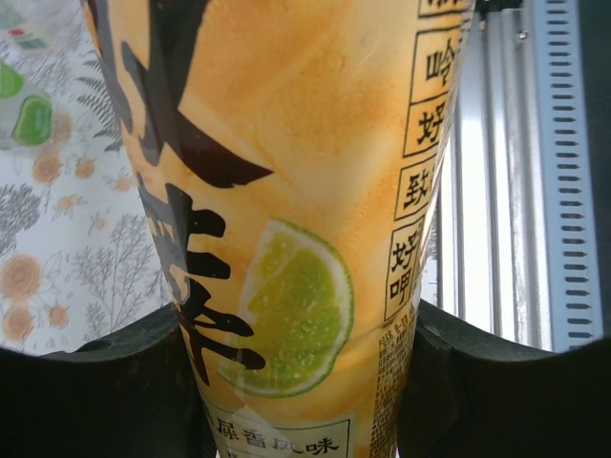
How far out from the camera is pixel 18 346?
33.4 cm

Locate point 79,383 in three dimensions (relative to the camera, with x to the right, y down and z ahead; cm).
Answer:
(-3.1, 2.1, 5.1)

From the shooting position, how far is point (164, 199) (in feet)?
0.207

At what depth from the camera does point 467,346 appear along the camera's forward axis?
3.00 inches

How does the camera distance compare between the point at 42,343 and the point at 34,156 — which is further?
the point at 34,156

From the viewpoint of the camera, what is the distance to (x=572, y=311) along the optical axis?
0.309 metres

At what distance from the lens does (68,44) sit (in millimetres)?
381

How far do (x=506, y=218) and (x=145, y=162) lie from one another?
1.094ft

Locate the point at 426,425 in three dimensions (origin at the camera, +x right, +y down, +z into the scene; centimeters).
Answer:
(2.9, 4.5, 8.5)

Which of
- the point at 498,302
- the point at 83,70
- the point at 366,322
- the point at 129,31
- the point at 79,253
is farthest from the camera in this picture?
the point at 83,70

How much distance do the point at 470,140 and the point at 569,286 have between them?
0.150 m

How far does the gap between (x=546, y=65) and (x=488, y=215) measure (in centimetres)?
15.5

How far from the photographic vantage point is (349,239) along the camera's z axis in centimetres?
6.2

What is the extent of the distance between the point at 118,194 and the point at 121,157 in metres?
0.036

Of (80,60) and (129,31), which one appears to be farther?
(80,60)

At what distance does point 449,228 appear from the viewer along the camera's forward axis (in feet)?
1.071

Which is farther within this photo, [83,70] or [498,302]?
[83,70]

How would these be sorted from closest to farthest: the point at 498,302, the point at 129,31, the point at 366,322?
1. the point at 129,31
2. the point at 366,322
3. the point at 498,302

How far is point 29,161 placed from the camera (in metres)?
0.363

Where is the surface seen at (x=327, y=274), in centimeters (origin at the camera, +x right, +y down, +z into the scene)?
(0.4, 0.8, 6.4)

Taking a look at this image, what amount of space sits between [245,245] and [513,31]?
16.02 inches

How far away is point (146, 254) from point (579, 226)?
38.3 cm

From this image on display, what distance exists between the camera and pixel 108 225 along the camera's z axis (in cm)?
34.7
